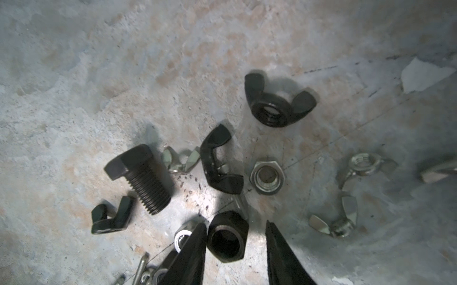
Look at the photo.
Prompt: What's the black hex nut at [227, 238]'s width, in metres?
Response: Roughly 0.022 m

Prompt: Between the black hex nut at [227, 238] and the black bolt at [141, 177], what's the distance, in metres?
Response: Roughly 0.064 m

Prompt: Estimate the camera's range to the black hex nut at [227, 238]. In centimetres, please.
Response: Roughly 10.0 cm

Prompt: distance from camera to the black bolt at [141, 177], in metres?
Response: Roughly 0.099 m

